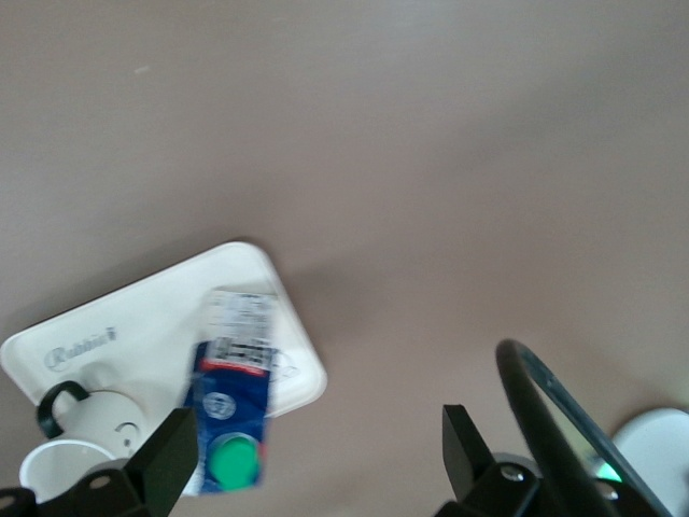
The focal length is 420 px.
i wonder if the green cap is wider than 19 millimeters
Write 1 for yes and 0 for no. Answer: 1
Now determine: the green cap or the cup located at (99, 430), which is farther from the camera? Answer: the cup
